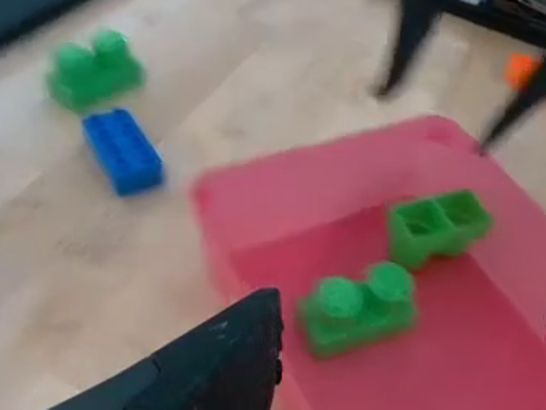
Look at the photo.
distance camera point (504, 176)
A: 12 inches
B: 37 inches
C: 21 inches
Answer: A: 12 inches
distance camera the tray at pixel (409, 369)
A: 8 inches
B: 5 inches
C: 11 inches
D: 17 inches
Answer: C: 11 inches
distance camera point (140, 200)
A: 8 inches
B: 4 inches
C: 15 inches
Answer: C: 15 inches
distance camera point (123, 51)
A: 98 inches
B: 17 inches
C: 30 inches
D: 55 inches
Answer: B: 17 inches
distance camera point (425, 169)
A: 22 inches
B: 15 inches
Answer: B: 15 inches
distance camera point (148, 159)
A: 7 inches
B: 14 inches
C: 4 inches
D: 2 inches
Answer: B: 14 inches
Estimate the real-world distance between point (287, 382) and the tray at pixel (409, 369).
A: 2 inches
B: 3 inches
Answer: B: 3 inches
